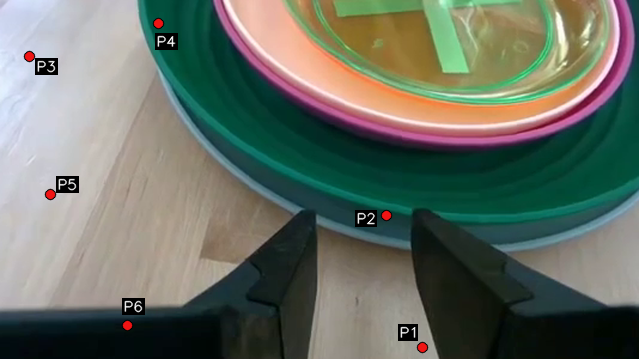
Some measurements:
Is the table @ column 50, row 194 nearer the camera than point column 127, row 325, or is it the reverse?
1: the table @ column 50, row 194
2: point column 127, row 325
2
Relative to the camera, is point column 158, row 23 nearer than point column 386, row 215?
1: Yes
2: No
2
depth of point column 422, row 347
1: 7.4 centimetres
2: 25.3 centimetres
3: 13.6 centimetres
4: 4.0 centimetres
3
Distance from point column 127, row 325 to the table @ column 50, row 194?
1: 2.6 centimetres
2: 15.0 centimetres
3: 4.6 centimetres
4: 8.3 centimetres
2
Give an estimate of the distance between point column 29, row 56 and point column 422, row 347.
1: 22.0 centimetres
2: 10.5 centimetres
1
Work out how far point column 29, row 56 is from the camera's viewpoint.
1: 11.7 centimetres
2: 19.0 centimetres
2
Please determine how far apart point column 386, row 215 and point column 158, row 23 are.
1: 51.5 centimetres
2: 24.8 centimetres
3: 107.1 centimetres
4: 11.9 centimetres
4
